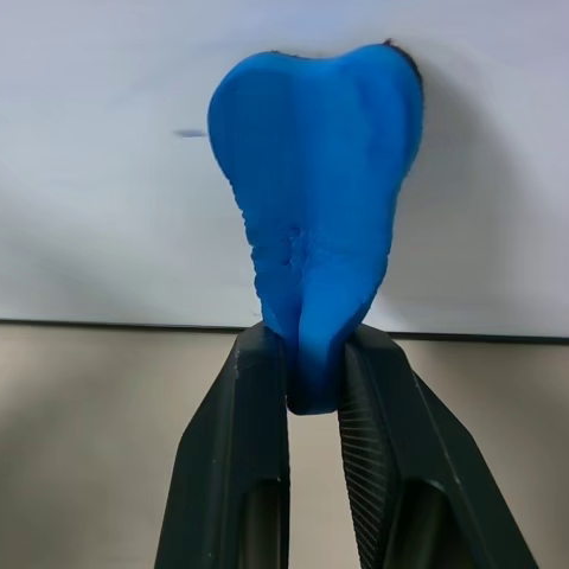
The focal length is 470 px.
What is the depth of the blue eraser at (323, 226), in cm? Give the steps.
Actual size ≈ 6.1 cm
Edges: (311, 60), (337, 406)
Size in pixels = √((337 − 311)² + (406 − 60)²) = 347 px
Depth = focal length × actual size ÷ size in pixels = 470 × 6.1 ÷ 347 = 8.3 cm
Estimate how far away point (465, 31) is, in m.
0.072
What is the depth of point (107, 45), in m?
0.082
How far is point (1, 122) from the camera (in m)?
0.099
